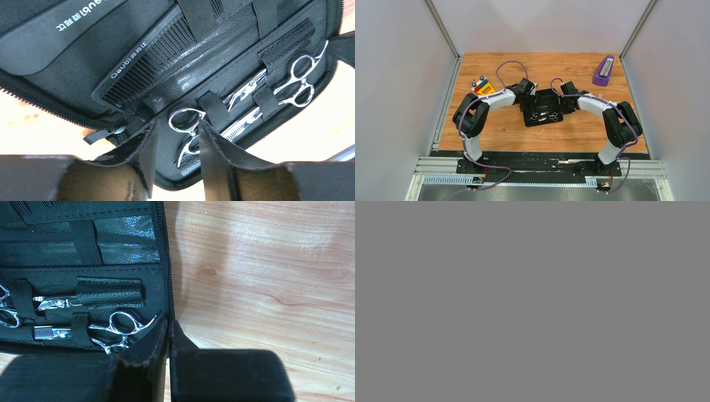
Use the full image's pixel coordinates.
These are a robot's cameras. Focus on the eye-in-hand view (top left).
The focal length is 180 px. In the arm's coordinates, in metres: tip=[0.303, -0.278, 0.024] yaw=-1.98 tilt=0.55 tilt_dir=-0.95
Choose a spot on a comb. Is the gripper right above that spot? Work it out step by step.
Comb: at (142, 59)
Spot straight below the gripper: (177, 120)
Error right in the image ≈ -0.026 m
Error up in the image ≈ 0.054 m
Image right, in the arm's axes = (cos(yaw), sin(yaw)) = (cos(-1.98), sin(-1.98)) = (-0.398, -0.917)
Image up, in the arm's axes = (-sin(yaw), cos(yaw)) = (0.917, -0.398)
Move = error right × image right + error up × image up = -0.026 × (-0.398, -0.917) + 0.054 × (0.917, -0.398) = (0.060, 0.002) m
New position = tip + move = (0.303, -0.278) + (0.060, 0.002) = (0.363, -0.276) m
Distance to move = √(0.060² + 0.002²) = 0.060 m
Lined up (within 0.02 m)? 0.060 ≥ 0.02, so no
